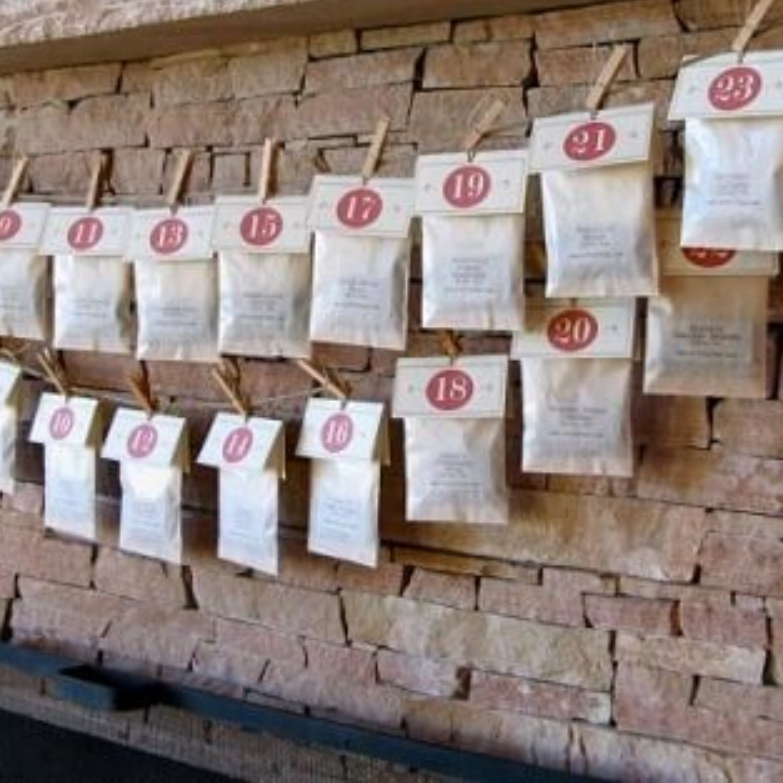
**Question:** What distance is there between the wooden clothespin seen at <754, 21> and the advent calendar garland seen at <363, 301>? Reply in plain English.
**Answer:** 0.44 metres

